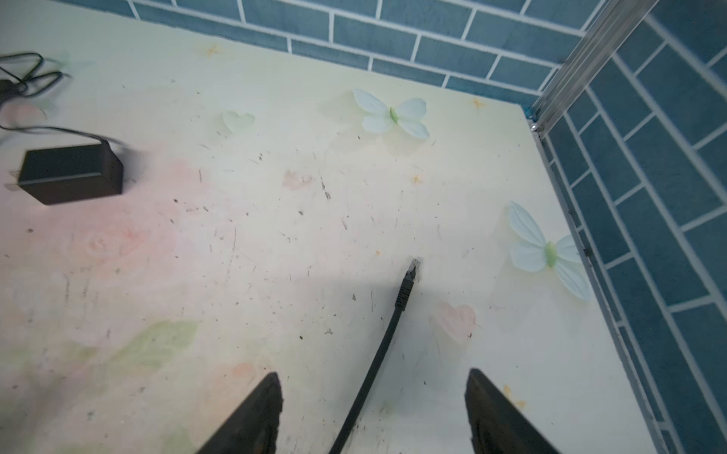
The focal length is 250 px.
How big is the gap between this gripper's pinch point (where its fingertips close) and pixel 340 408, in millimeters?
101

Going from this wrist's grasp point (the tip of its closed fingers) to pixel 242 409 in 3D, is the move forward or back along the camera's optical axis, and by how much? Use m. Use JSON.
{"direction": "back", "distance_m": 0.024}

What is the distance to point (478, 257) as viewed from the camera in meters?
0.255

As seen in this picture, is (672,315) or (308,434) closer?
(308,434)

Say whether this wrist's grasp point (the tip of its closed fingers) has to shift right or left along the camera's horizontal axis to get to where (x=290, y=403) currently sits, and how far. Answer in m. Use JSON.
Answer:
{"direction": "left", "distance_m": 0.052}

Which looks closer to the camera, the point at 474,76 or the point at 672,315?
the point at 672,315

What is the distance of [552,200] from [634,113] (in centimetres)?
14.0

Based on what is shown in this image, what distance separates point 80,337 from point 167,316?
4.9 cm

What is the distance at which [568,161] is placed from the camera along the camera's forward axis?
15.71 inches

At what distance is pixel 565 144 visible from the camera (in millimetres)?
409

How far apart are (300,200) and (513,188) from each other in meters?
0.253

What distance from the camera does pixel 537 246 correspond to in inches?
10.88

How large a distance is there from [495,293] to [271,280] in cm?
20.0

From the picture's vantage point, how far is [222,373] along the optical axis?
0.567ft

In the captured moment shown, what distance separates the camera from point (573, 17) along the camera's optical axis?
34.2cm

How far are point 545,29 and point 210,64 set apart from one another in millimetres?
453

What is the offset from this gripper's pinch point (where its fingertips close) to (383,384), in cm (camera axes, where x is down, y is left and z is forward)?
(5.0, -1.0, 9.2)

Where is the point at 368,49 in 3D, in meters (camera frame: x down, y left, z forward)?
(-0.268, 0.001, 0.388)

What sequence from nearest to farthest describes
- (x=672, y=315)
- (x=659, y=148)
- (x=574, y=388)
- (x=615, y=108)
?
(x=574, y=388)
(x=672, y=315)
(x=659, y=148)
(x=615, y=108)

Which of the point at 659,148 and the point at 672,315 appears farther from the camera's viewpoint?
the point at 659,148

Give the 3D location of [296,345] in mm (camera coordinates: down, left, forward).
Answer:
(74, 54, 189)

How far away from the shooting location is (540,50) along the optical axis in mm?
375

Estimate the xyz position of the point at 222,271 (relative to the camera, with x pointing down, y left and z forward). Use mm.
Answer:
(25, 119, 205)

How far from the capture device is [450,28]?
0.359 metres

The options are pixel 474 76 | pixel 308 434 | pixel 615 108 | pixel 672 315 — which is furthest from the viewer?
pixel 474 76

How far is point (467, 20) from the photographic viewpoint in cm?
35.1

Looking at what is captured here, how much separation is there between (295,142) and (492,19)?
31.3cm
